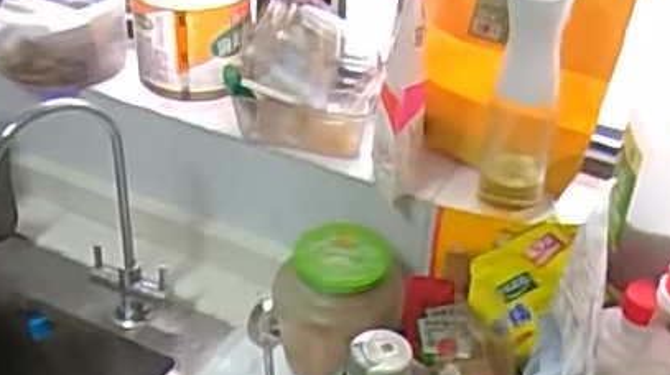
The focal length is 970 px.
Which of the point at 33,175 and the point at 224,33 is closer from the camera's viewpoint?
the point at 224,33

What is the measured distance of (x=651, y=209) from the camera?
715mm

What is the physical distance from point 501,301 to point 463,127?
167 mm

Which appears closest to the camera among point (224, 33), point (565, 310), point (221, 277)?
point (565, 310)

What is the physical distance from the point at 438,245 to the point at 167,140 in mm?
316

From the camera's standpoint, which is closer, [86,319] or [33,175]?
[86,319]

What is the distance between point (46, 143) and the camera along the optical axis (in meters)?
1.05

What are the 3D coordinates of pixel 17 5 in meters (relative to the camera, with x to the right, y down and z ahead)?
(-0.318, -0.182, 0.979)

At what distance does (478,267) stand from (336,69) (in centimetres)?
25.5

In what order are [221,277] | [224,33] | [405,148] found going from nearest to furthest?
[405,148], [224,33], [221,277]

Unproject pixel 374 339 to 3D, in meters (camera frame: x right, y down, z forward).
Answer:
(0.031, 0.117, 0.744)

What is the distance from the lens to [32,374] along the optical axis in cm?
103.1

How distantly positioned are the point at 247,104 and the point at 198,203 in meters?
0.14

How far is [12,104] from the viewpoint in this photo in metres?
1.02

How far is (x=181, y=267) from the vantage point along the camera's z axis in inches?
39.96

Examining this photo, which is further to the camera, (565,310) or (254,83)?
(254,83)

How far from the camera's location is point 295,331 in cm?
85.0

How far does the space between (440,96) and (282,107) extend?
0.15 meters

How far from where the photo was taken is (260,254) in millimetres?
968

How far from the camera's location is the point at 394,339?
2.448 feet

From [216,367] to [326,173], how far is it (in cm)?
21.0

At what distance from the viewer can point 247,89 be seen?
33.89 inches

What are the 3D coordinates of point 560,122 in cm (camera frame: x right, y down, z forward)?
(18.8, -5.4, 80.1)
